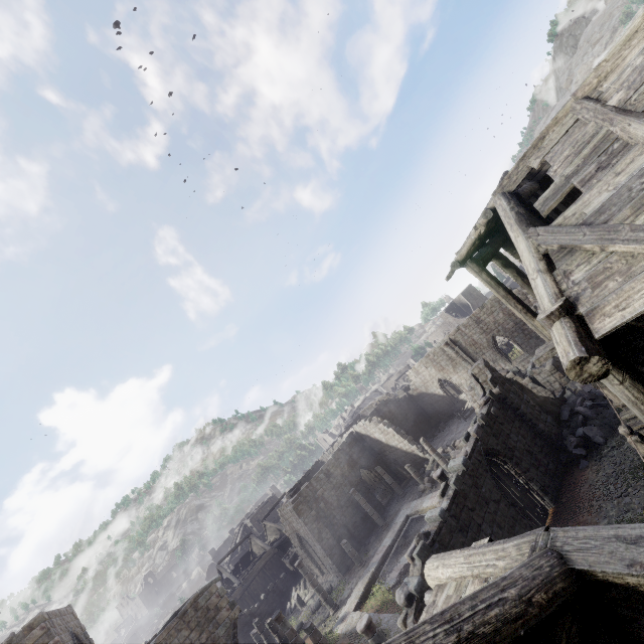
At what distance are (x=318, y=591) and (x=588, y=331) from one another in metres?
25.7

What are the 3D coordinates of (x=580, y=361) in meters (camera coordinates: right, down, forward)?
(3.77, 0.58, 4.71)

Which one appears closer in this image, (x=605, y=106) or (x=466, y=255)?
(x=605, y=106)

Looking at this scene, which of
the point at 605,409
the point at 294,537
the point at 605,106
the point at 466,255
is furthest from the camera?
the point at 294,537

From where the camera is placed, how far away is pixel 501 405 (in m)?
16.0

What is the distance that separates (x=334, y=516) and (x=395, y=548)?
6906 millimetres

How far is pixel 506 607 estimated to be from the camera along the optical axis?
238 centimetres

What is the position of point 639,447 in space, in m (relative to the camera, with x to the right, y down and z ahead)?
(8.27, 3.26, 8.39)

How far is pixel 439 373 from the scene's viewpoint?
1428 inches

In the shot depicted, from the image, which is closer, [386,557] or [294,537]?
[386,557]

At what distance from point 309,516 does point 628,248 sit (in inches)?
1150

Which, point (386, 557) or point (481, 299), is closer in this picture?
point (386, 557)

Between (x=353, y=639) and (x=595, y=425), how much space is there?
55.0 ft

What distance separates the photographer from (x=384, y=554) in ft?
74.0

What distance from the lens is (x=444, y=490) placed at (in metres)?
12.2

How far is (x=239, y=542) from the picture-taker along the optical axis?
41.7 meters

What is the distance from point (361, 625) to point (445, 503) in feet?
15.9

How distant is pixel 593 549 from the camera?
2.58 m

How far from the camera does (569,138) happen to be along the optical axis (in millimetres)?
7414

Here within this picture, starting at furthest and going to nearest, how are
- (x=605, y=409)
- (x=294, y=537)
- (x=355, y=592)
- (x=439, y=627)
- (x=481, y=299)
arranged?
(x=481, y=299)
(x=294, y=537)
(x=355, y=592)
(x=605, y=409)
(x=439, y=627)

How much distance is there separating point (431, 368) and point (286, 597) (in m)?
27.3

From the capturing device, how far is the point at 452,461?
13.2 meters

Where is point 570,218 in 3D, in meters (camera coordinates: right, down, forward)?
(4.85, -2.02, 6.30)
